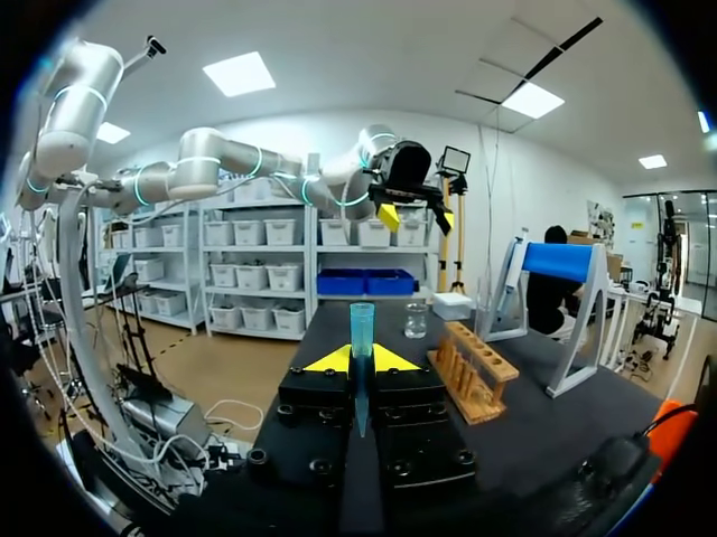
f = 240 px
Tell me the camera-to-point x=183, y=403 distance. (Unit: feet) 2.1 feet.
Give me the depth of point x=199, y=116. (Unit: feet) 6.8 feet.
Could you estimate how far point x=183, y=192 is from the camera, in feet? 1.4 feet.
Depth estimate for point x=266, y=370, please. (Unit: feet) 5.3 feet.
